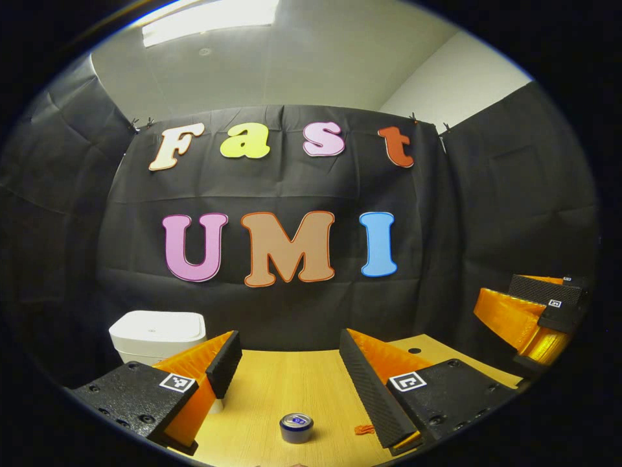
What's the as-the-crow-flies distance from point [229, 271] to point [321, 97]? (Unit: inches) Round it.

82

What's the as-the-crow-flies distance from point [271, 314] to point [429, 293]? (Unit: inches) Round it.

25

What's the as-the-crow-flies distance from point [433, 200] to point [352, 217]? (Unit: inches) Round it.

15

Looking at this photo, what's the depth of point [321, 97]? (Unit: inches) Round it.

67

In this picture, how far from the camera is point [229, 271]? (Unit: inches) Round it.

27

What distance separates point [352, 217] from the camera? (Unit: inches) Round it.

29

Report the depth value at point [433, 200]. (Unit: inches) Round it.

29

How far off is point [429, 293] from whoever took this picture? (Unit: inches) Round it.

28

